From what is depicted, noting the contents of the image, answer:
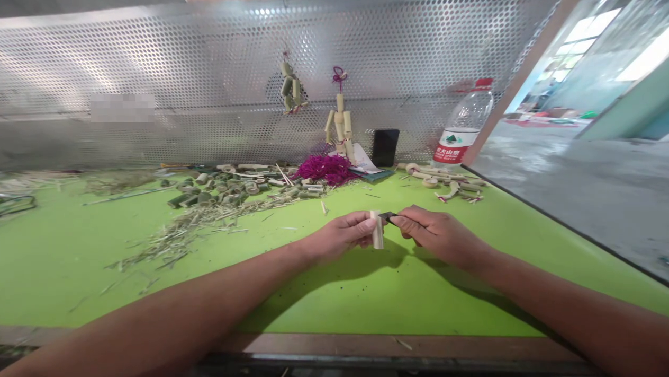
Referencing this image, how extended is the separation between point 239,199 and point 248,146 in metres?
0.47

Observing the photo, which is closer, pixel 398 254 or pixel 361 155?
pixel 398 254

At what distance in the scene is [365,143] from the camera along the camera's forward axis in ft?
2.03

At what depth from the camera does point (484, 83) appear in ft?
1.35

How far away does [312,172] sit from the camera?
50.8 cm

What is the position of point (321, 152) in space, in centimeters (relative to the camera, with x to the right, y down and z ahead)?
(-6.0, -21.8, 76.7)

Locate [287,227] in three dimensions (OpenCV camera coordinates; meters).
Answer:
(-0.104, 0.113, 0.363)

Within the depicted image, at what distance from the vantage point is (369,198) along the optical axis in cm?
45.1

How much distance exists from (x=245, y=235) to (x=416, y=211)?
1.108 feet

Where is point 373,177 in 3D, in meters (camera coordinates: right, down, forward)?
(0.121, -0.044, 0.518)

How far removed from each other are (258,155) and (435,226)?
0.73 meters

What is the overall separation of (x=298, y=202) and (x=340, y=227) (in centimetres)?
22.5

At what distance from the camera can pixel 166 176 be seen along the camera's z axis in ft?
2.13

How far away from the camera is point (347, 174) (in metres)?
0.53

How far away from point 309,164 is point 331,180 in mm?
94

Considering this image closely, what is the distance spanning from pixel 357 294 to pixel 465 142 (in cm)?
57.8

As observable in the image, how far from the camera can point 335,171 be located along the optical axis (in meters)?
0.53

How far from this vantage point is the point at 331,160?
0.52 metres

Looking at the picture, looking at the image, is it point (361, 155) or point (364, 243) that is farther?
point (361, 155)

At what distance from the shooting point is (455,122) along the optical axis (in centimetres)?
48.1
